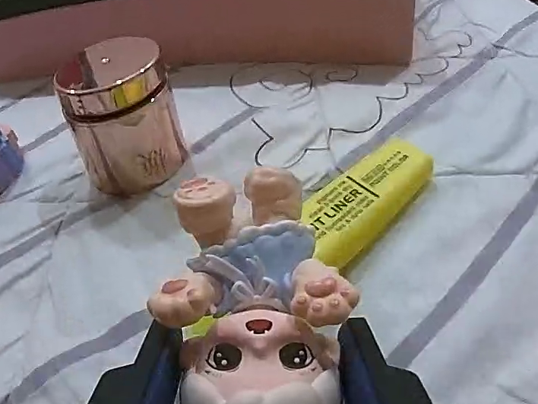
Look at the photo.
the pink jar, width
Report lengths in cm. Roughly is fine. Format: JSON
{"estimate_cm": 4}
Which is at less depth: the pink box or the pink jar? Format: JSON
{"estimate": "pink jar"}
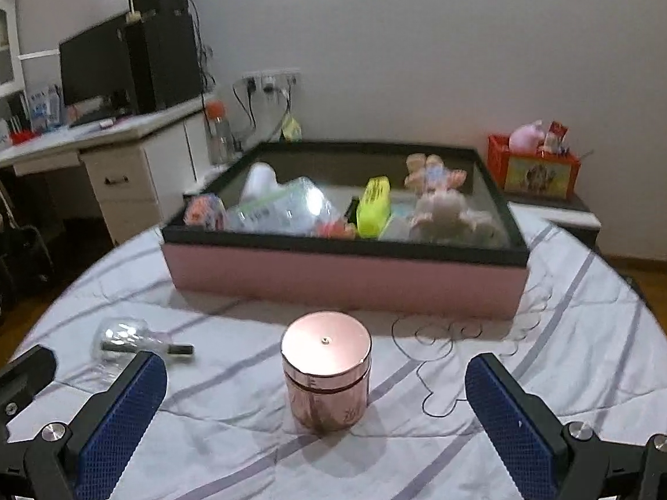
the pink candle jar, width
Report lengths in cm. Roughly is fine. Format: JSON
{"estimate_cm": 4}
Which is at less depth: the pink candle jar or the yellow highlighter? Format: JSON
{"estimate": "pink candle jar"}
